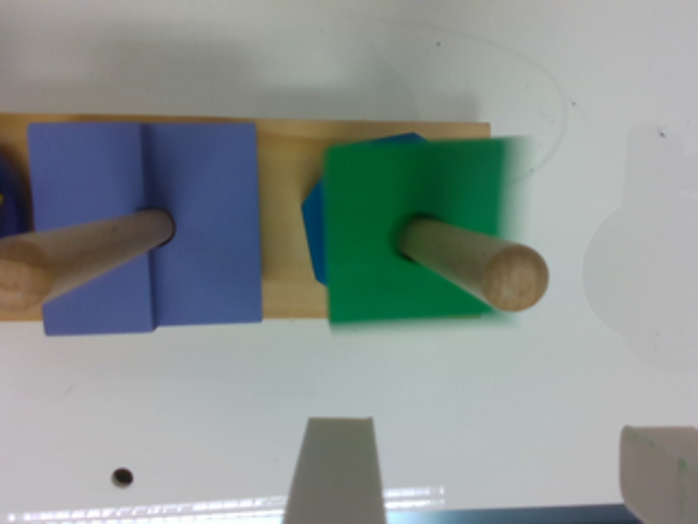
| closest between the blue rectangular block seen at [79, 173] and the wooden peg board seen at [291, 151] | The blue rectangular block. |
